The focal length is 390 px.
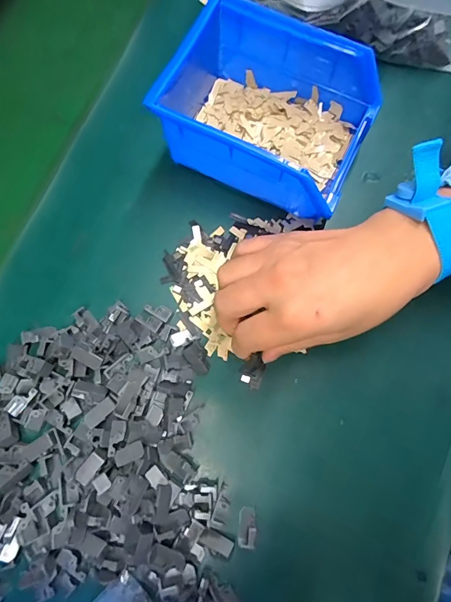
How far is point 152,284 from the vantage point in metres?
0.29

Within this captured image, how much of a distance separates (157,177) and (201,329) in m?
0.13

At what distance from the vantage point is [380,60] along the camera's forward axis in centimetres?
33.5

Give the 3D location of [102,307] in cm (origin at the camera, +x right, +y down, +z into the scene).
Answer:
(-9.0, 0.4, 27.9)

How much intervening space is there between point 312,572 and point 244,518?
0.182 feet

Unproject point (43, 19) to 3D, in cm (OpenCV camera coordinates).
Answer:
(-16.3, -25.3, 33.9)

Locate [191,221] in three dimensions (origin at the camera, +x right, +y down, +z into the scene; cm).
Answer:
(-2.7, -6.2, 30.0)

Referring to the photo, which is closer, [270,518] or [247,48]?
[270,518]

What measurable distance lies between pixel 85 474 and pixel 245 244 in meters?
0.18

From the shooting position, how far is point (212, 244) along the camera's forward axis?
0.29 metres

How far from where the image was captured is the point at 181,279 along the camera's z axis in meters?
0.29

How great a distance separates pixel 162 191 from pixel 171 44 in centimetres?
14.8

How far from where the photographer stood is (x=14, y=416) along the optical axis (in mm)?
256

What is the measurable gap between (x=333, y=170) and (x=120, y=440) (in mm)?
245

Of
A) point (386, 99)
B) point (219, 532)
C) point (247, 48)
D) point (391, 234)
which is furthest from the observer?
point (386, 99)

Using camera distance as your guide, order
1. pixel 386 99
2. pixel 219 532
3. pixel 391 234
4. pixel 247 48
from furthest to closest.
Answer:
pixel 386 99 → pixel 247 48 → pixel 219 532 → pixel 391 234

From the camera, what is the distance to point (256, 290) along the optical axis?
0.734 ft

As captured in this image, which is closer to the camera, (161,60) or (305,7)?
(305,7)

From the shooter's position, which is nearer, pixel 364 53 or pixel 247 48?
pixel 364 53

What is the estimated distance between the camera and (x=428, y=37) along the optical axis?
12.54 inches

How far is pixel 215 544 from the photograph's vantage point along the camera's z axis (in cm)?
24.6

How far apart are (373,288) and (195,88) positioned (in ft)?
0.73

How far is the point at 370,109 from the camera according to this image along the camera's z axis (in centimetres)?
28.9
